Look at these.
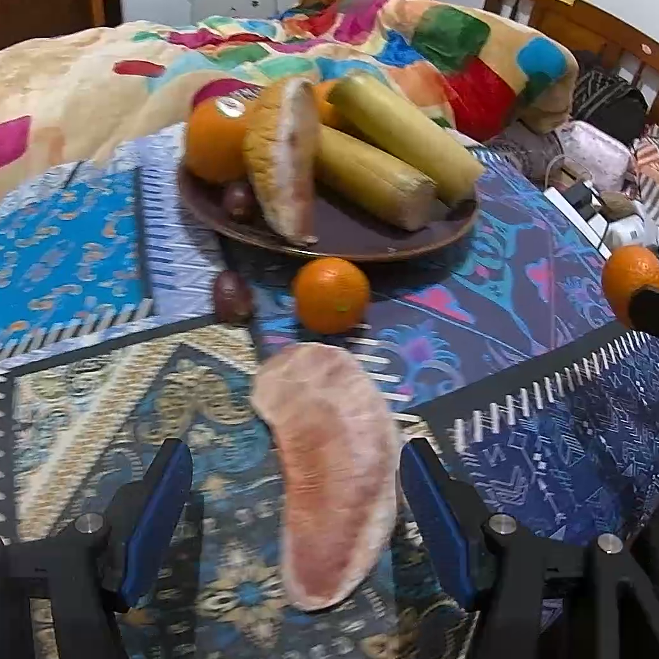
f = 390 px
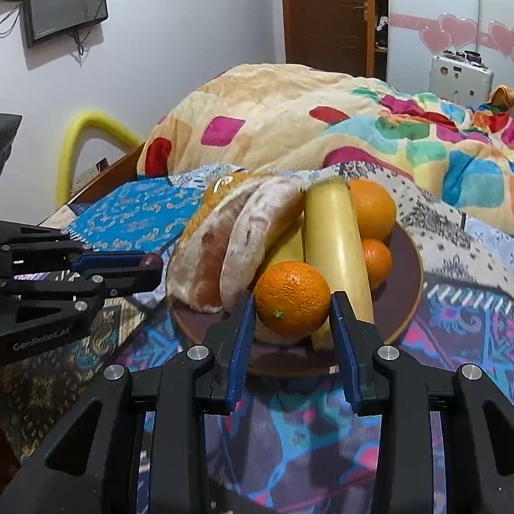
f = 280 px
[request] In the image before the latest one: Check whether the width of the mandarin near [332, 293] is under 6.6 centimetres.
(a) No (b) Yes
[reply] b
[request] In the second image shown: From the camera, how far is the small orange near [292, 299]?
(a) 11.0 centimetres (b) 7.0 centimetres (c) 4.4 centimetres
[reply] a
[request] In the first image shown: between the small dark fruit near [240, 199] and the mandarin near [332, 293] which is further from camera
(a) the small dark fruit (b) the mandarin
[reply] a
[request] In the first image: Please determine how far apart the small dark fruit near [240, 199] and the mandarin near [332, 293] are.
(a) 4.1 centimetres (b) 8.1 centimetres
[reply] b
